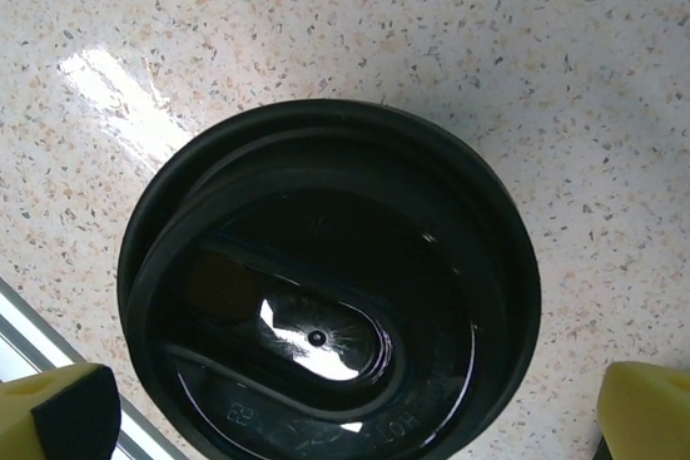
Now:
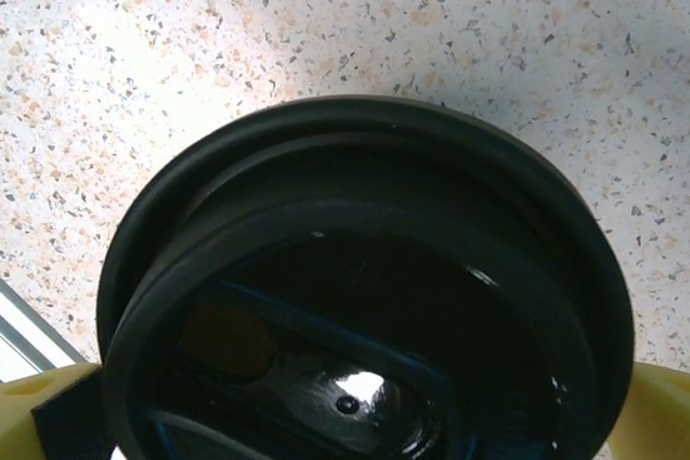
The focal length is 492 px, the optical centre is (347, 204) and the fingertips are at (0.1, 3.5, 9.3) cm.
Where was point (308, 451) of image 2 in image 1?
[288, 378]
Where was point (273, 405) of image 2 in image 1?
[259, 342]
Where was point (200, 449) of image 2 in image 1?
[201, 379]
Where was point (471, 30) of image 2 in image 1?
[432, 55]
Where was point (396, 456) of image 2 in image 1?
[357, 380]
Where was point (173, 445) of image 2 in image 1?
[179, 376]
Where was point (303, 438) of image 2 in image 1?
[284, 367]
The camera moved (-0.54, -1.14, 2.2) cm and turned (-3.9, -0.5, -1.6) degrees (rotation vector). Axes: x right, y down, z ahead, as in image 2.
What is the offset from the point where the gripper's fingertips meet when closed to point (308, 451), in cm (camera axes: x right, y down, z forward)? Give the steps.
Match in image 1: (288, 378)
Lens distortion: small
With the camera's turn undone = (288, 378) rotated by (3.9, 0.5, 1.6) degrees = (289, 339)
Shift in y = 339 - 451 = -112 px
Pixels from centre = 339 - 204 = 135 px
Depth = (focal length * move down - pixels from centre * move ahead) / shift = (492 * (-1.14) - 135 * 2.2) / (-112) = (-560.88 - 297) / (-112) = -857.88 / (-112) = 7.7 cm
Right of the camera = (x - centre x) * depth / focal length = (308 - 347) * 7.7 / 492 = -0.6 cm
Down from the camera = (y - centre y) * depth / focal length = (451 - 204) * 7.7 / 492 = 3.9 cm
From the fingertips = (right, down, depth) - fingertips = (-0.6, 3.9, 7.7) - (0.1, 3.5, 9.3) = (-0.7, 0.4, -1.6) cm
Is that point where the fingertips would close? yes
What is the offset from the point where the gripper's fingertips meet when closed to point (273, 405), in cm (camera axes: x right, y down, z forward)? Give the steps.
Match in image 1: (259, 342)
Lens distortion: small
With the camera's turn undone = (259, 342) rotated by (3.9, 0.5, 1.6) degrees = (262, 304)
Shift in y = 304 - 405 = -101 px
Pixels from centre = 304 - 204 = 100 px
Depth = (focal length * move down - pixels from centre * move ahead) / shift = (492 * (-1.14) - 100 * 2.2) / (-101) = (-560.88 - 220) / (-101) = -780.88 / (-101) = 7.7 cm
Right of the camera = (x - centre x) * depth / focal length = (273 - 347) * 7.7 / 492 = -1.2 cm
Down from the camera = (y - centre y) * depth / focal length = (405 - 204) * 7.7 / 492 = 3.1 cm
From the fingertips = (right, down, depth) - fingertips = (-1.2, 3.1, 7.7) - (0.1, 3.5, 9.3) = (-1.3, -0.4, -1.6) cm
Is that point where the fingertips would close? yes
